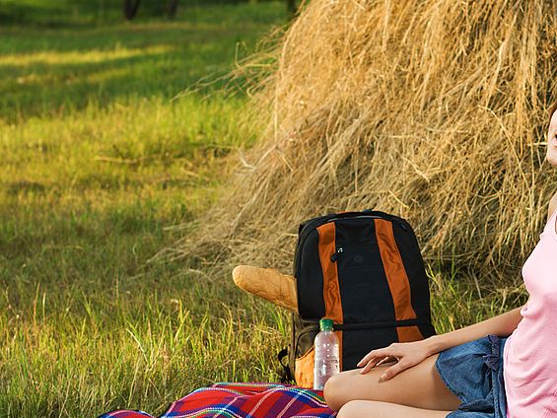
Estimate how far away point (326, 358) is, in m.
4.230
